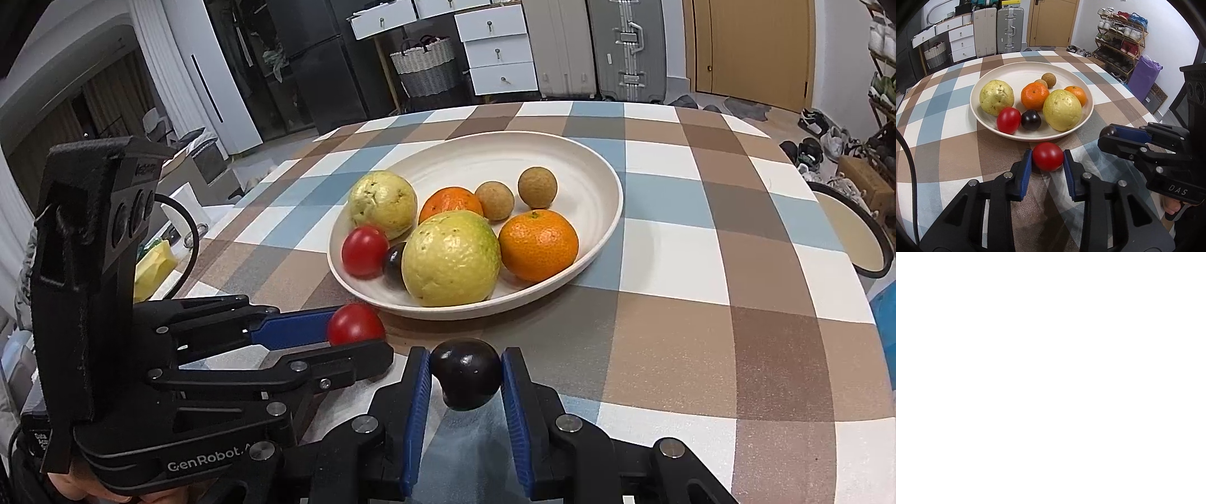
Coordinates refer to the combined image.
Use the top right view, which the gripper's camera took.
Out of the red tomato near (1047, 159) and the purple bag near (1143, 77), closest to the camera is the red tomato.
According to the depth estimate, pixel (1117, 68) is 1257 millimeters from the camera.
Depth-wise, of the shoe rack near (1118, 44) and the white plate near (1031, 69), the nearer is the white plate.
